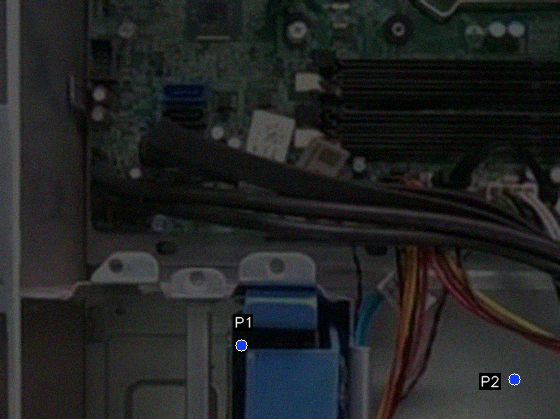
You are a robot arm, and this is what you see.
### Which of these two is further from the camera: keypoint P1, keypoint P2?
Keypoint P2

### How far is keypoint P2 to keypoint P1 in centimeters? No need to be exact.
19 centimetres

